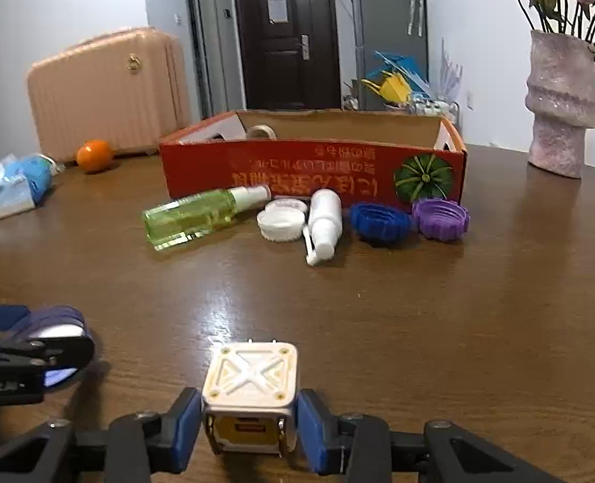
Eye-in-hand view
**Can you estimate how far the spot at pixel (142, 151) is from the spot at pixel (102, 444) (inches)?**
27.2 in

**Any idea how far the spot at pixel (197, 250) is from the spot at pixel (360, 410) (inches)?**
8.3 in

**From the camera's point of view, which is nearer: the spot at pixel (572, 131) or the spot at pixel (102, 444)?**
The spot at pixel (102, 444)

**Which one is more distant from the lens: the spot at pixel (327, 88) or the spot at pixel (197, 250)?**
The spot at pixel (327, 88)

**How much distance separates the camera from the spot at pixel (450, 200) (inches)?**
14.8 in

**Quick one: depth of the spot at pixel (142, 151) (inches)?**
27.2 in

**Checking: how far is the spot at pixel (327, 88) from the spot at pixel (450, 200) (inches)?**
184.1 in

**In this image, is the spot at pixel (360, 410) over 4.2 in away from the camera?**
Yes

